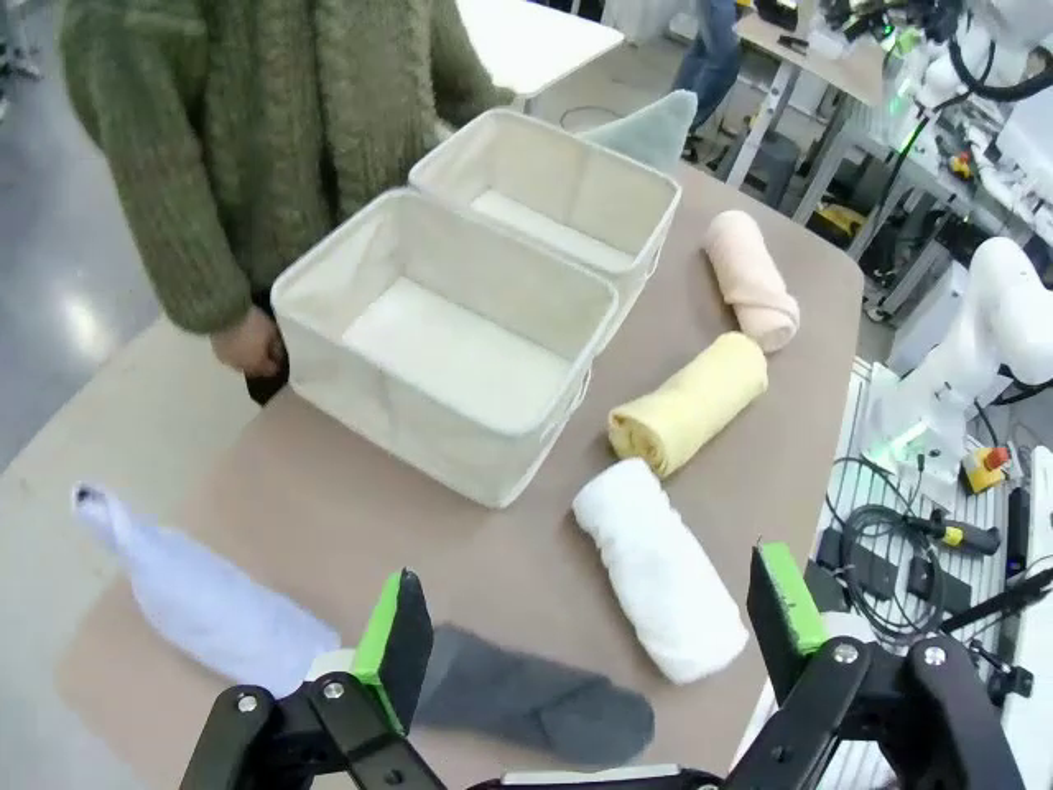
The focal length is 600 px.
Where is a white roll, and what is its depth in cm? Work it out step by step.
Position in the image: (658, 568)
Opposite edges: (616, 598), (702, 546)
Size in pixels = √((702 - 616)² + (598 - 546)²) = 100 px
Physical size ≈ 9.1 cm
Depth = focal length × physical size / size in pixels = 600 × 9.1 / 100 = 54.6 cm
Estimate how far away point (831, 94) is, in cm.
356.6
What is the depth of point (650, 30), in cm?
398.0
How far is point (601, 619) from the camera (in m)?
0.538
